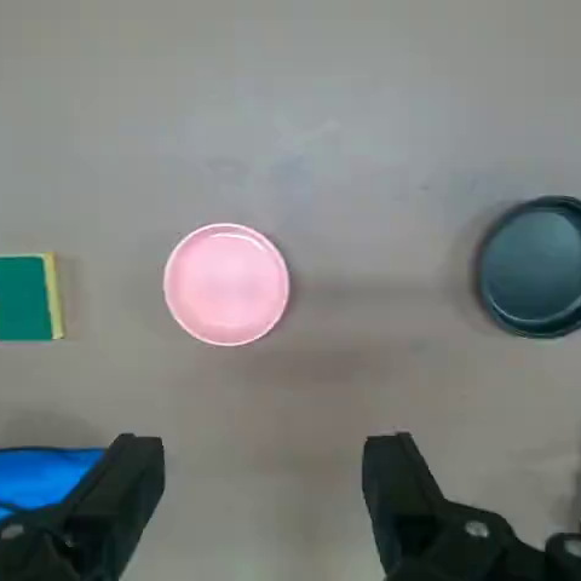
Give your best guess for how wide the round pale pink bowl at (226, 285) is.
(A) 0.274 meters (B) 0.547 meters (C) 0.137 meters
C

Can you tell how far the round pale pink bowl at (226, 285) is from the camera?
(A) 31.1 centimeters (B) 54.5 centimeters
B

